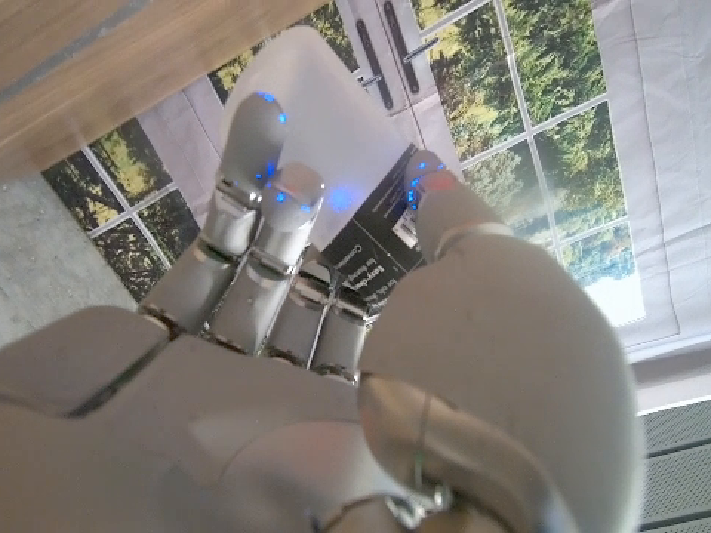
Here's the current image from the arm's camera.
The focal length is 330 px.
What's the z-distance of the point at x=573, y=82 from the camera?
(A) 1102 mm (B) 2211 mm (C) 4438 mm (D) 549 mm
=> D
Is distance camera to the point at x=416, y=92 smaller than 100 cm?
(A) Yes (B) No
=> A
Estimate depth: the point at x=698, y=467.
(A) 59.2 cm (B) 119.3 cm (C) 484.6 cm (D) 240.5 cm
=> B
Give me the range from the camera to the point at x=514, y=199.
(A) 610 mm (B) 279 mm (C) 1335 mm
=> A
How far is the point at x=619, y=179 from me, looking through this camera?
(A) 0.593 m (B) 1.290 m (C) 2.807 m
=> A
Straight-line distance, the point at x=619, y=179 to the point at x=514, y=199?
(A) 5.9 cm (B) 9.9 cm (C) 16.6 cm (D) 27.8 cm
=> C
